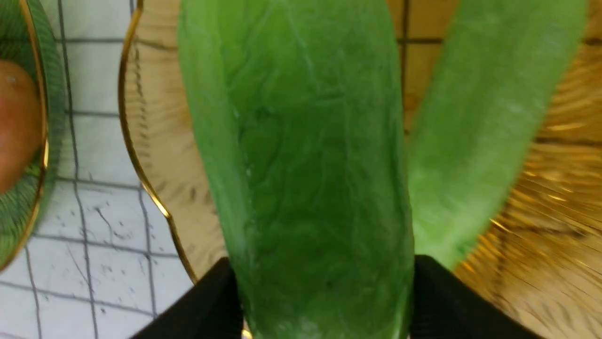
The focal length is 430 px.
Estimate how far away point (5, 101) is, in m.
0.213
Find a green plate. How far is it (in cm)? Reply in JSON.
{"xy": [43, 60], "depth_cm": 22.1}
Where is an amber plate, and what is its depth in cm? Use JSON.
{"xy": [532, 269], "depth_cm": 19.6}
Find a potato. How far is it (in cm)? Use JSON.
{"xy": [19, 99], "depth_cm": 21.8}
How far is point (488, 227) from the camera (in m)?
0.200
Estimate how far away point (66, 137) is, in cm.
25.8
